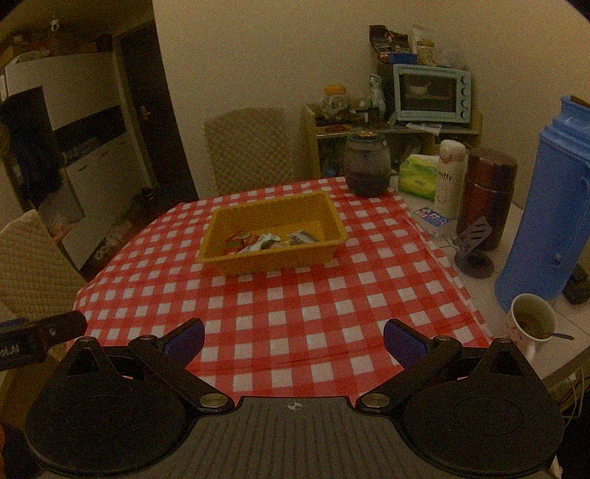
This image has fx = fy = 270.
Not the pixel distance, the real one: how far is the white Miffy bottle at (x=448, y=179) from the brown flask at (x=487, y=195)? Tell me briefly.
Straight line: 12.6 cm.

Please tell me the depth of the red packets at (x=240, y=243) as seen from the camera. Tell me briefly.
Estimated at 57.3 cm.

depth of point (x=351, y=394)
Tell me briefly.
The camera is 32.0 cm from point (x=351, y=394).

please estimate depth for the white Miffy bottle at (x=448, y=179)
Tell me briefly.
About 54.2 cm.

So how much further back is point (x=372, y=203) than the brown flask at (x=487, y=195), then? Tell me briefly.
Looks like 25.7 cm.

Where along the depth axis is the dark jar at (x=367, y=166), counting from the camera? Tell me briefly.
The camera is 66.5 cm from the dark jar at (x=367, y=166).

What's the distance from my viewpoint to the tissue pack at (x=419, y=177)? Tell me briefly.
Depth: 68.2 cm.

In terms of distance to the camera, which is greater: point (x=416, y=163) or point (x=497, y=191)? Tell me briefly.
Point (x=416, y=163) is the farther one.

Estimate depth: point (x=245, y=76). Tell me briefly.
About 127.8 cm from the camera.

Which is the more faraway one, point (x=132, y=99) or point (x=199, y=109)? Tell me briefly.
Probably point (x=132, y=99).

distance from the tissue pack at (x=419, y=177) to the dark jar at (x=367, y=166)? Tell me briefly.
Close to 15.6 cm.

